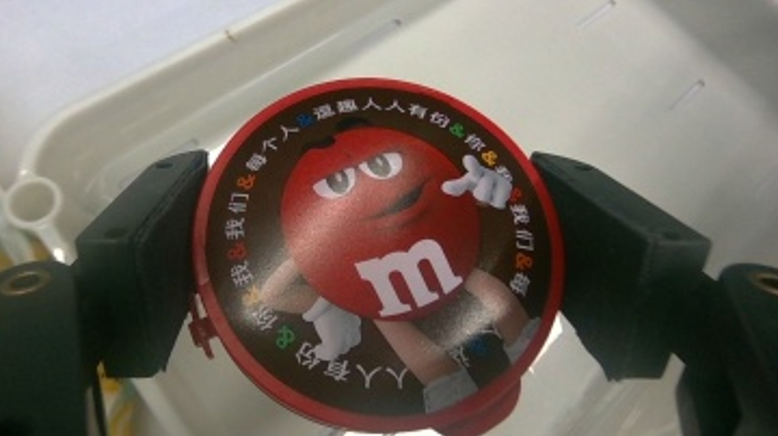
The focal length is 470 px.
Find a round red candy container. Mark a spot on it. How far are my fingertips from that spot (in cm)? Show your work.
Where the fingertips would meet: pixel (377, 205), depth ≈ 11.2 cm
Round red candy container: pixel (374, 251), depth ≈ 8.1 cm
Ahead = object depth − fingertip depth = 8.1 − 11.2 = -3.1 cm
Right of the fingertips ≈ -0.3 cm
Down from the fingertips ≈ 0.7 cm
Distance = √(ahead² + right² + down²) = √((-3.1)² + (-0.3)² + 0.7²) = 3.2 cm
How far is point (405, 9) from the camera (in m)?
0.237
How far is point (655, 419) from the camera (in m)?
0.184
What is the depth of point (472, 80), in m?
0.232
